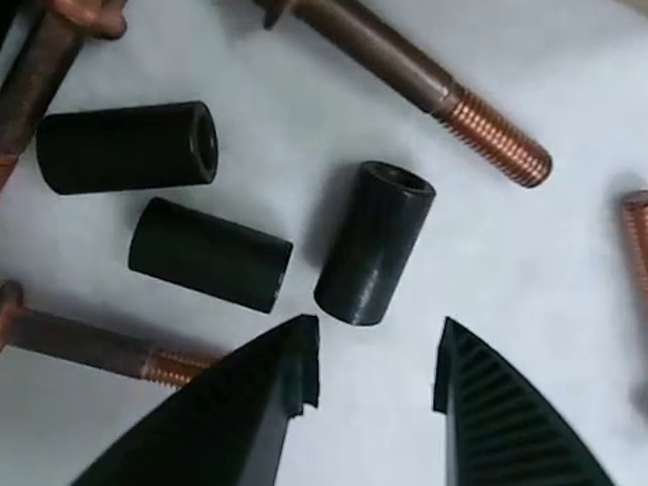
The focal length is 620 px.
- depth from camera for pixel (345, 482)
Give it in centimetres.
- Estimated at 18.2 cm.
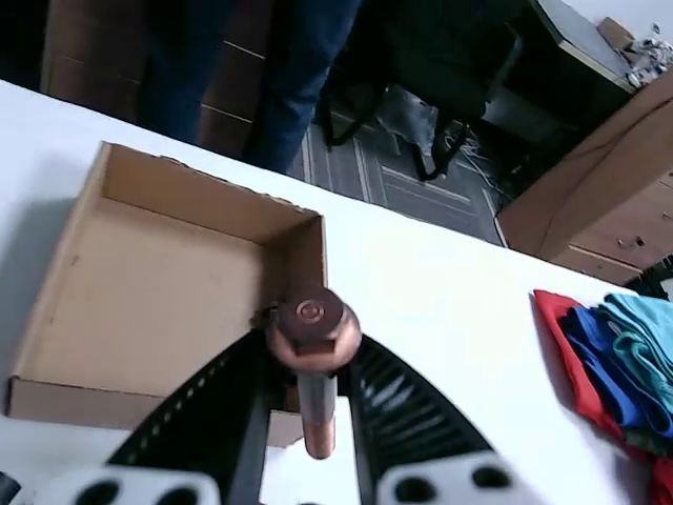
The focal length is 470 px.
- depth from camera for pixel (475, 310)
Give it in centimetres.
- Estimated at 49.1 cm.
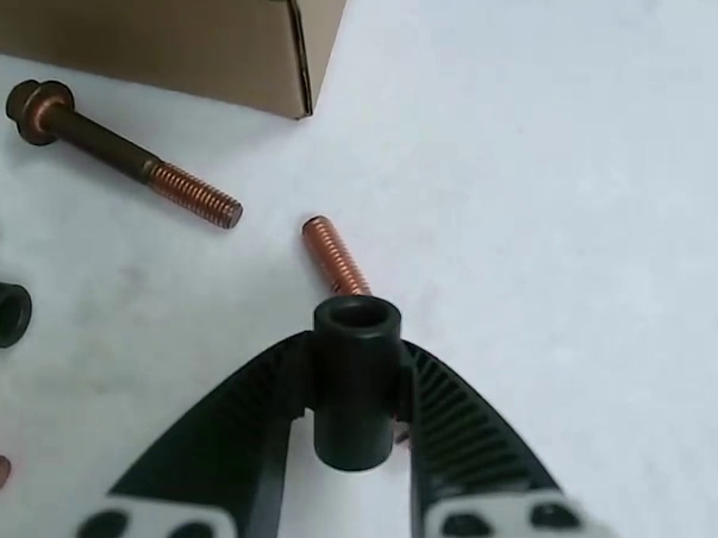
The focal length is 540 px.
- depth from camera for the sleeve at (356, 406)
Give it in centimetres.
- Estimated at 12.1 cm.
